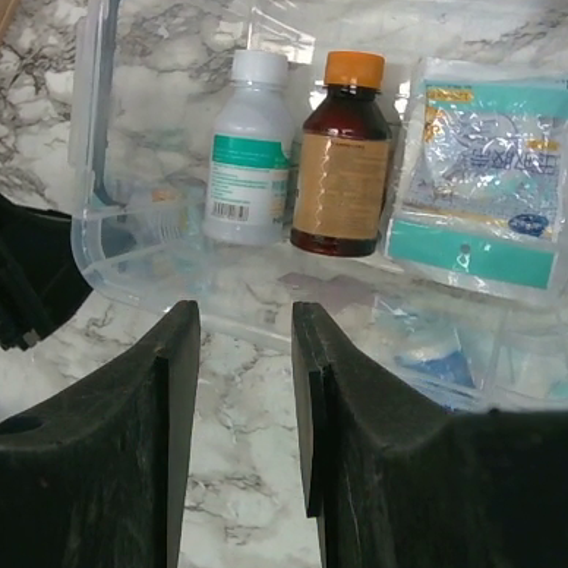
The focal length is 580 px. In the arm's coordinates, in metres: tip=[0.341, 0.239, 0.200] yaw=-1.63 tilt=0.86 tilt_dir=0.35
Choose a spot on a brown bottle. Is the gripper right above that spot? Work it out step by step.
Brown bottle: at (346, 144)
Spot straight below the gripper: (387, 245)
Offset right in the picture ≈ -0.015 m
Offset up in the picture ≈ 0.050 m
Picture right, in the arm's axes = (cos(yaw), sin(yaw)) = (cos(-1.63), sin(-1.63)) = (-0.059, -0.998)
Picture up, in the arm's axes = (-sin(yaw), cos(yaw)) = (0.998, -0.059)
Move = offset right · picture right + offset up · picture up = -0.015 · (-0.059, -0.998) + 0.050 · (0.998, -0.059) = (0.051, 0.012) m
Target = tip + move = (0.341, 0.239) + (0.051, 0.012) = (0.392, 0.251) m
Length of the move = √(0.051² + 0.012²) = 0.052 m
Lined up (within 0.02 m)? 0.052 ≥ 0.02, so no
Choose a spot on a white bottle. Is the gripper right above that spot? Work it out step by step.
White bottle: at (255, 129)
Spot straight below the gripper: (387, 245)
Offset right in the picture ≈ -0.062 m
Offset up in the picture ≈ 0.058 m
Picture right, in the arm's axes = (cos(yaw), sin(yaw)) = (cos(-1.63), sin(-1.63)) = (-0.059, -0.998)
Picture up, in the arm's axes = (-sin(yaw), cos(yaw)) = (0.998, -0.059)
Move = offset right · picture right + offset up · picture up = -0.062 · (-0.059, -0.998) + 0.058 · (0.998, -0.059) = (0.062, 0.058) m
Target = tip + move = (0.341, 0.239) + (0.062, 0.058) = (0.403, 0.297) m
Length of the move = √(0.062² + 0.058²) = 0.085 m
Lined up (within 0.02 m)? 0.085 ≥ 0.02, so no
